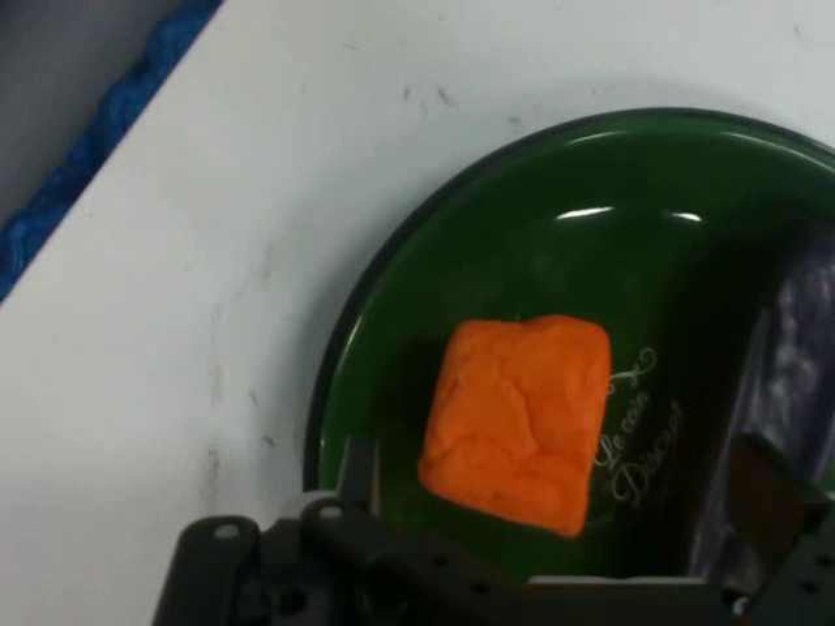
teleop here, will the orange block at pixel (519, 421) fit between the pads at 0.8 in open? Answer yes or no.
no
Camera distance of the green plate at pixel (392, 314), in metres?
Its depth is about 0.258 m.
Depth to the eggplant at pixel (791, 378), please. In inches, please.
Roughly 9.2 in.
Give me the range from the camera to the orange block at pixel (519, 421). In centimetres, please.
Close to 21.8 cm.
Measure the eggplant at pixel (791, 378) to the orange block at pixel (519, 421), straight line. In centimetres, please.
They're about 8.3 cm apart.
